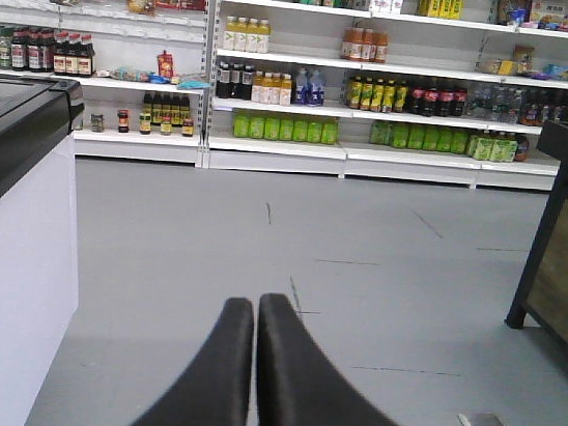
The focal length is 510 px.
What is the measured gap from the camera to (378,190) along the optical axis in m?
3.18

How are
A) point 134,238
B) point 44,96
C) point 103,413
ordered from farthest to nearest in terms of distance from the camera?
point 134,238 → point 103,413 → point 44,96

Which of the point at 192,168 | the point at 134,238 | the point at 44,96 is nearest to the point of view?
the point at 44,96

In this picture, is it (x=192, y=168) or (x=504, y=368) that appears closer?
(x=504, y=368)

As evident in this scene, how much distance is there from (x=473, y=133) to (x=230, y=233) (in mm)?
2012

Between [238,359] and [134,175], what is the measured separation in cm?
301.0

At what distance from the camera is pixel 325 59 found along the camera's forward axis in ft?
10.38

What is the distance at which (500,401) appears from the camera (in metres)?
1.54

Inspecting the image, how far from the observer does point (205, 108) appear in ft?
10.88

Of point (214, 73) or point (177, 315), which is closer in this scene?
point (177, 315)

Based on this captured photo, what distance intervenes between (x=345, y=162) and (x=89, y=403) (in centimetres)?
226.9

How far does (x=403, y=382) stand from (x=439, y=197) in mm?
1858

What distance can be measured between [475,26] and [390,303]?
2028 mm

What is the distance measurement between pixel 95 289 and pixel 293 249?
84.7 centimetres

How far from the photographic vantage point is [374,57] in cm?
324.3

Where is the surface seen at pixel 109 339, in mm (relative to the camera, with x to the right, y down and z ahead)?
(-550, 398, 1604)

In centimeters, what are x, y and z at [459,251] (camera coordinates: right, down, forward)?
(82.5, 18.0, 248.7)

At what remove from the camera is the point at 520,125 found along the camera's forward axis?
3418 millimetres

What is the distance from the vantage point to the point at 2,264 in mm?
684

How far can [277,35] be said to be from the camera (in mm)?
3270

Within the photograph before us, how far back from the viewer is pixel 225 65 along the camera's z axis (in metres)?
3.12

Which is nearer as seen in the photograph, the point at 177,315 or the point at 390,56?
the point at 177,315

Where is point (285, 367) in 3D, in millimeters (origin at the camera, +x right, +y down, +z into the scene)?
(0, 26, 89)
